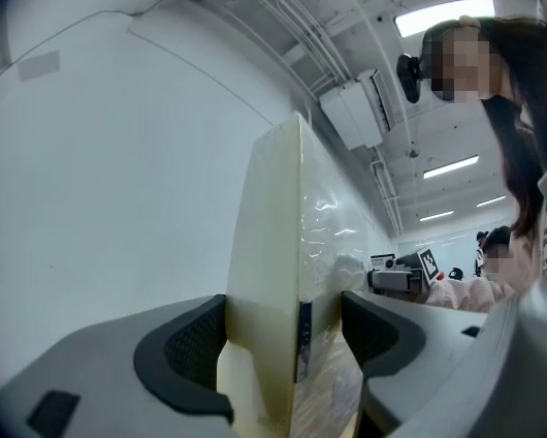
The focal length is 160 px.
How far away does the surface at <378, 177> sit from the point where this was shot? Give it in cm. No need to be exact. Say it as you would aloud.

Two hundred forty-eight centimetres

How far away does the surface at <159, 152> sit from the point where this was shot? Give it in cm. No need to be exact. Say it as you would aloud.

Fifty-two centimetres

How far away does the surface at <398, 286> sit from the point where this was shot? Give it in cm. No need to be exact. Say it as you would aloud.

Eighteen centimetres

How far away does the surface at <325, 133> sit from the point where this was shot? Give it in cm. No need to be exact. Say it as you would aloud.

Two hundred eleven centimetres

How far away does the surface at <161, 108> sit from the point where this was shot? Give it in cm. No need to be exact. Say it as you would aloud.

Fifty-three centimetres

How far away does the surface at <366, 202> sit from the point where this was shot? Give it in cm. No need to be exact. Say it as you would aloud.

Two hundred ninety-eight centimetres

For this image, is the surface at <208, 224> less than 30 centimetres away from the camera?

No

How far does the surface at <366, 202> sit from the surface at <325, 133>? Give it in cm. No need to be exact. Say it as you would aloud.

One hundred seventy-eight centimetres

